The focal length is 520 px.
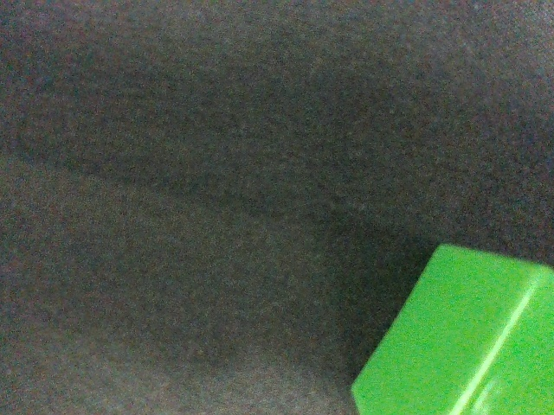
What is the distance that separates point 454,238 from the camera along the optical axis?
9.3 cm

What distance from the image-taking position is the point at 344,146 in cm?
9.3

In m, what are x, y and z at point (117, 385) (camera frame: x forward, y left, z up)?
(0.094, 0.029, -0.031)

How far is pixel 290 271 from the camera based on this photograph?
94mm

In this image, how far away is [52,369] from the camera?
0.10 metres

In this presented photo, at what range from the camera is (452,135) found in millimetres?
93

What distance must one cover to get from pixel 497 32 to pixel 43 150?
8.2 centimetres

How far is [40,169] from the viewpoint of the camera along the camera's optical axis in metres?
0.09

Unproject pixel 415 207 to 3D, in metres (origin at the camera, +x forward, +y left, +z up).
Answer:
(0.093, -0.024, 0.000)

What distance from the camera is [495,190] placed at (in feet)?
0.30

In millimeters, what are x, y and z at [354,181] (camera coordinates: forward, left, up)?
(93, -14, 5)

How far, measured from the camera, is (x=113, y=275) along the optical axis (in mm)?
94

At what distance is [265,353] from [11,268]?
0.05m

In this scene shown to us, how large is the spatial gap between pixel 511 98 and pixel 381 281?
39 millimetres

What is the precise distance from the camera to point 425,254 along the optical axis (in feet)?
0.31

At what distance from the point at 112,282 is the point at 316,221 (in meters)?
0.04
